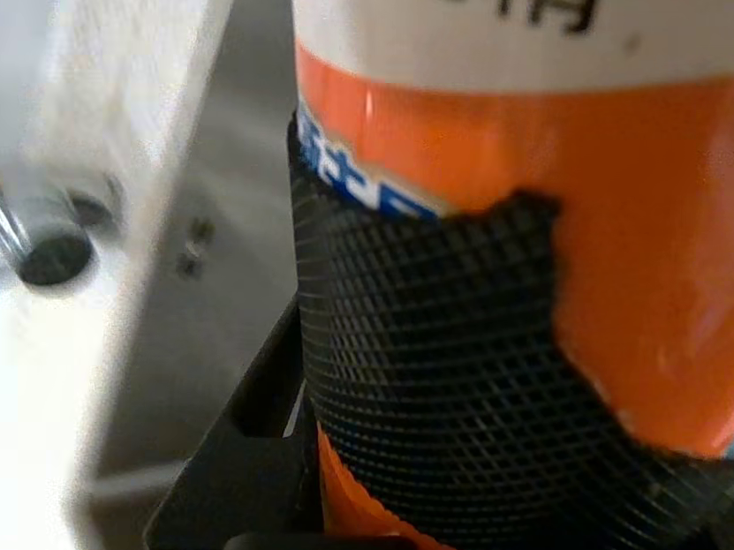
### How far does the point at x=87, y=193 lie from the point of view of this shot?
about 425 millimetres

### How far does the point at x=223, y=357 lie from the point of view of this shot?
about 484 millimetres

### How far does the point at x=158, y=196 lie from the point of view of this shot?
about 402 millimetres

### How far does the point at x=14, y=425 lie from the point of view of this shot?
about 537 millimetres

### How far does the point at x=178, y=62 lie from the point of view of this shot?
about 397 millimetres

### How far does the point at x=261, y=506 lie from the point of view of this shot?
about 79 millimetres

